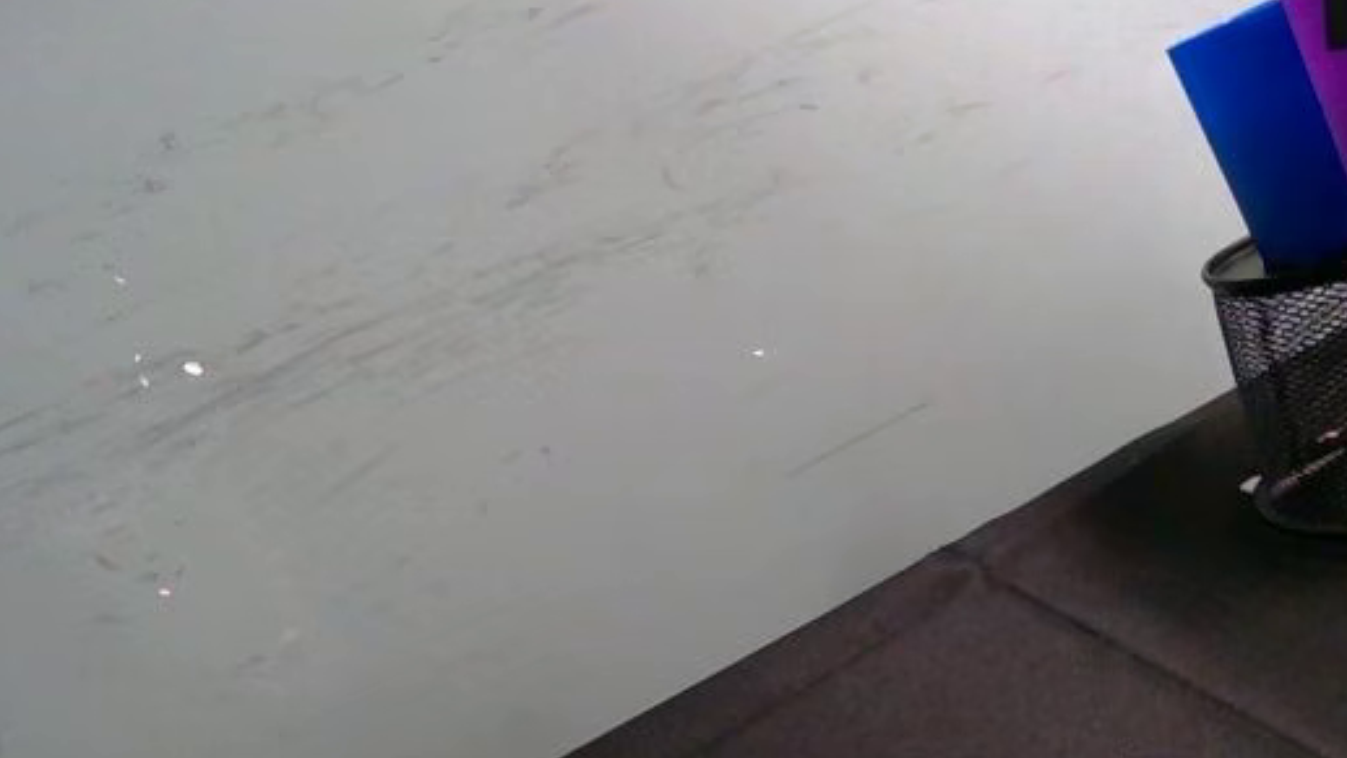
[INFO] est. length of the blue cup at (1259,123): 8 cm
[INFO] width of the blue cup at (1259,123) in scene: 4 cm
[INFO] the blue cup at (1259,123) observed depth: 32 cm
